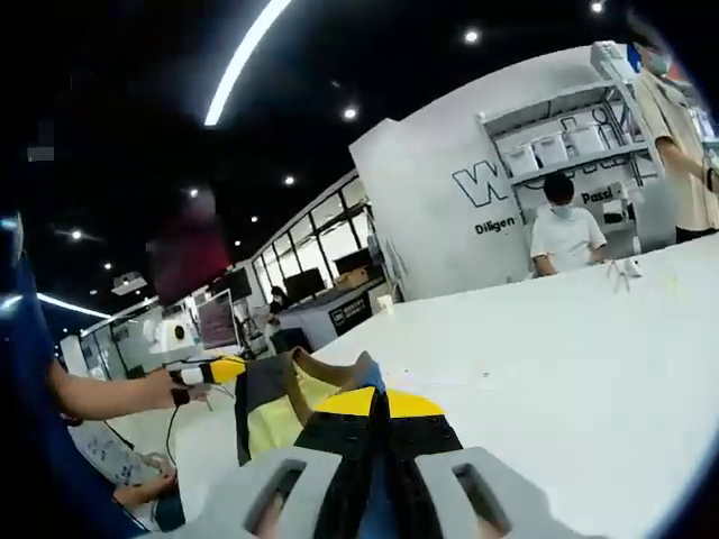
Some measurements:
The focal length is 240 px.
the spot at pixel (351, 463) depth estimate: 2.2 in
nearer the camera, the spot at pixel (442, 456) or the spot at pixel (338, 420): the spot at pixel (442, 456)
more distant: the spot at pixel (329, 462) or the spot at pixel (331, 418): the spot at pixel (331, 418)
